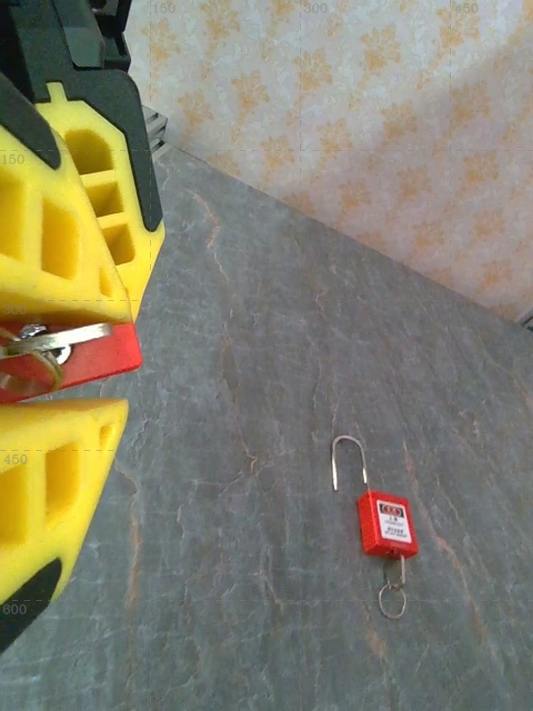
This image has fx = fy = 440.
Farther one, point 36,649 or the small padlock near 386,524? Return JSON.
{"estimate": "small padlock near 386,524"}
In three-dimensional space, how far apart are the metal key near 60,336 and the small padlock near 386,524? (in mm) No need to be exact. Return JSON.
{"estimate_mm": 312}
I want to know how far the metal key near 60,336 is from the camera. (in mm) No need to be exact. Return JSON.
{"estimate_mm": 85}
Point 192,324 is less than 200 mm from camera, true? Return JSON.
{"estimate": false}
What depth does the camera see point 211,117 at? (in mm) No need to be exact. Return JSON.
{"estimate_mm": 670}
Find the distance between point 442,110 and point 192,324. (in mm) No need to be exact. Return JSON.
{"estimate_mm": 485}
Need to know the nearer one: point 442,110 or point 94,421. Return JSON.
{"estimate": "point 94,421"}
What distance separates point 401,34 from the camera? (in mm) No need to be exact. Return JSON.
{"estimate_mm": 557}
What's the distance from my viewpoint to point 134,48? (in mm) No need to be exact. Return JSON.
{"estimate_mm": 627}
